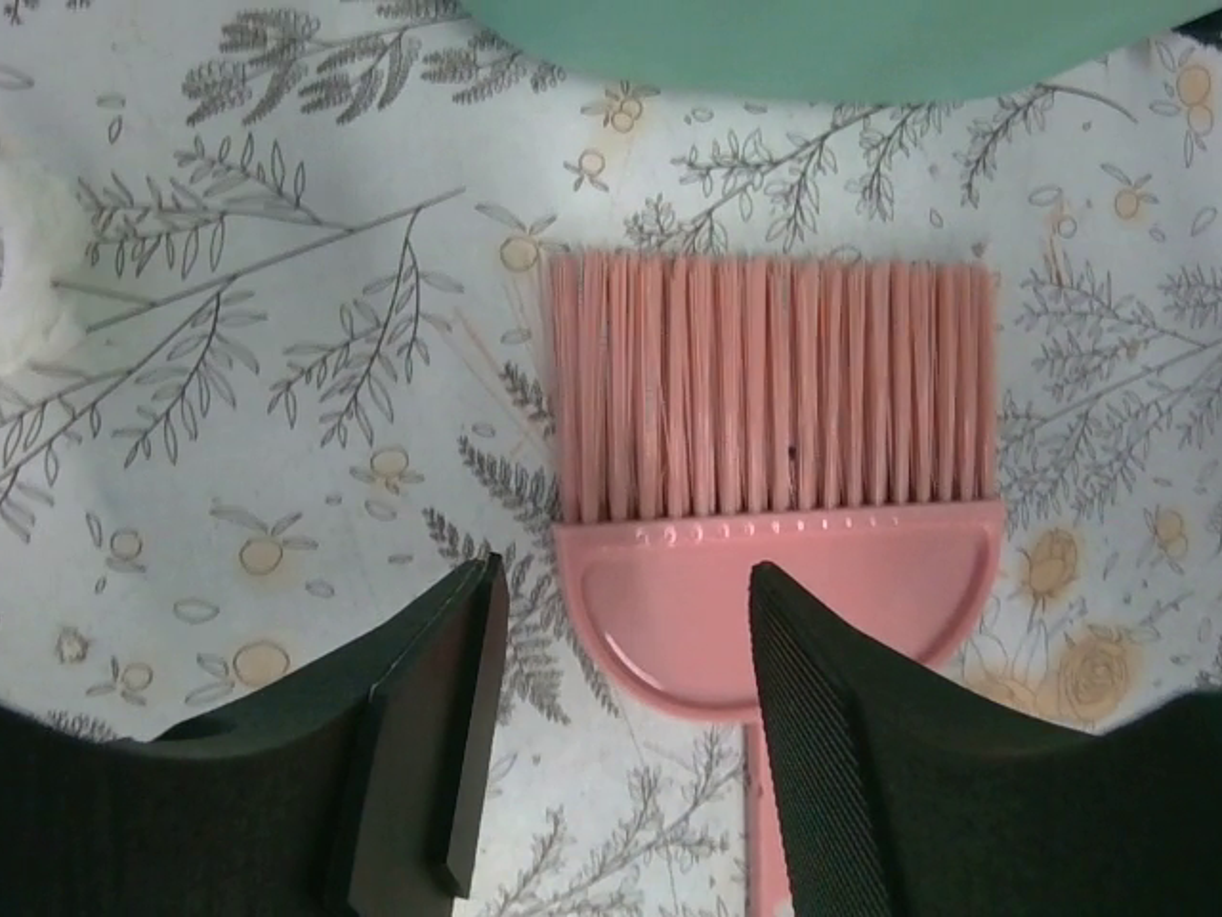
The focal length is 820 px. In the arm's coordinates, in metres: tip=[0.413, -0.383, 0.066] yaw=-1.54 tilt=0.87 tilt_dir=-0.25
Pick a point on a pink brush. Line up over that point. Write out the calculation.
Pink brush: at (776, 430)
Going straight down, the gripper lands at: (569, 539)
Offset right in the image ≈ 0.053 m
Offset up in the image ≈ 0.025 m
Image right, in the arm's axes = (cos(yaw), sin(yaw)) = (cos(-1.54), sin(-1.54)) = (0.031, -1.000)
Image up, in the arm's axes = (-sin(yaw), cos(yaw)) = (1.000, 0.031)
Move = offset right × image right + offset up × image up = 0.053 × (0.031, -1.000) + 0.025 × (1.000, 0.031) = (0.027, -0.052) m
New position = tip + move = (0.413, -0.383) + (0.027, -0.052) = (0.440, -0.435) m
Distance to move = √(0.027² + (-0.052)²) = 0.059 m
Lined up before moving (within 0.02 m)? 0.059 ≥ 0.02, so no
